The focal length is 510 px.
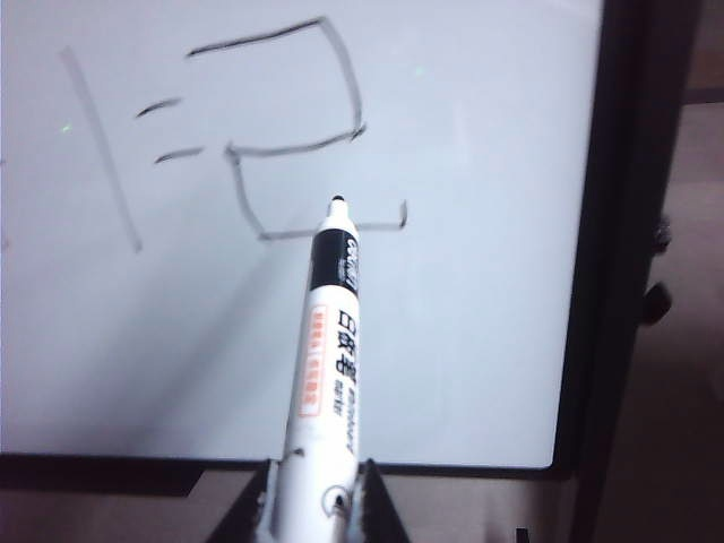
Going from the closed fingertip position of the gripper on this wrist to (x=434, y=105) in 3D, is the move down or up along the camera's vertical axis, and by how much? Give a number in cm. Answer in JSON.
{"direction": "up", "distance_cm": 12.1}

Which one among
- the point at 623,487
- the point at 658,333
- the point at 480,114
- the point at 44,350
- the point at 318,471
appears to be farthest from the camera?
the point at 658,333

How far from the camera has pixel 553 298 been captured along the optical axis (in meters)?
0.327

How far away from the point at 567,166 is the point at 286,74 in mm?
155

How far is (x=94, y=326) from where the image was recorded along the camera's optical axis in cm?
38.8

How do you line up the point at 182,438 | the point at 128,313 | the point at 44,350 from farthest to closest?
the point at 182,438
the point at 44,350
the point at 128,313

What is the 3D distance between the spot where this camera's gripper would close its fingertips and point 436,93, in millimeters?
212

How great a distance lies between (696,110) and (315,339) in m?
3.257

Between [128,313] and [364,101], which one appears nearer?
[364,101]

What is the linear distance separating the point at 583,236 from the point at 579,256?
1.4 centimetres

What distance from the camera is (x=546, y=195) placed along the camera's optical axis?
0.287 meters

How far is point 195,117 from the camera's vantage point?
28.2 centimetres

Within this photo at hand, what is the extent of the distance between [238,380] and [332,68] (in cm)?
25.4

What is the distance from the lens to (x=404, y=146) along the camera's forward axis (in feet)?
0.914

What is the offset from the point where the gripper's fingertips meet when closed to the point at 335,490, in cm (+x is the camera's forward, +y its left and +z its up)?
(-0.5, -0.3, -0.2)

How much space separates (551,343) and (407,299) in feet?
0.337

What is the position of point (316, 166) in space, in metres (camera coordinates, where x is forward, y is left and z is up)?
(0.291, 0.030, 0.058)

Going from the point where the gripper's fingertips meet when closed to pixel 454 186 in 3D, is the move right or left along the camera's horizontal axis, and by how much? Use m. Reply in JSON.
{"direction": "right", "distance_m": 0.057}

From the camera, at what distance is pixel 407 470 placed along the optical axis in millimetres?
448

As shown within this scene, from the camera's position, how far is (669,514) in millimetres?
1049

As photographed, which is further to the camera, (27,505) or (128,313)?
(27,505)

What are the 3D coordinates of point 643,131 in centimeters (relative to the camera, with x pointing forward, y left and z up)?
(24.6, -13.1, 6.6)

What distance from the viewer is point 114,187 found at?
1.031 feet

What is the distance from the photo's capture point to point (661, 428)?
1.214 m

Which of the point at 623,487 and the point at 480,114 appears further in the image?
the point at 623,487

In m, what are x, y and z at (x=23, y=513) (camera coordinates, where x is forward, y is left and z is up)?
(1.282, 0.865, -0.609)

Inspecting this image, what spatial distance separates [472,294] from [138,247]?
220 millimetres
